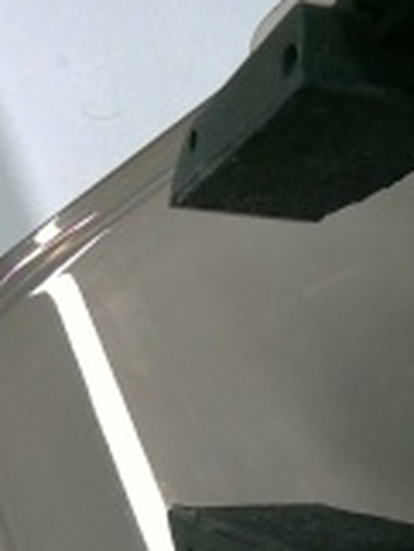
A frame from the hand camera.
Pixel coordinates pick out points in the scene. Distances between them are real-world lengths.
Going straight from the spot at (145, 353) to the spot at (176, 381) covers 0.01 metres.
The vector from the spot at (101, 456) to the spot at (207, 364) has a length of 0.03 metres.
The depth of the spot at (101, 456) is 0.14 metres.
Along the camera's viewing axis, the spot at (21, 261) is 0.16 metres out.
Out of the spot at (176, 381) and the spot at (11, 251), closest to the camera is the spot at (176, 381).
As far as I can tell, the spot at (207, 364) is 0.14 metres from the camera.
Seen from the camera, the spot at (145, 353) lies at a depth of 0.14 metres.
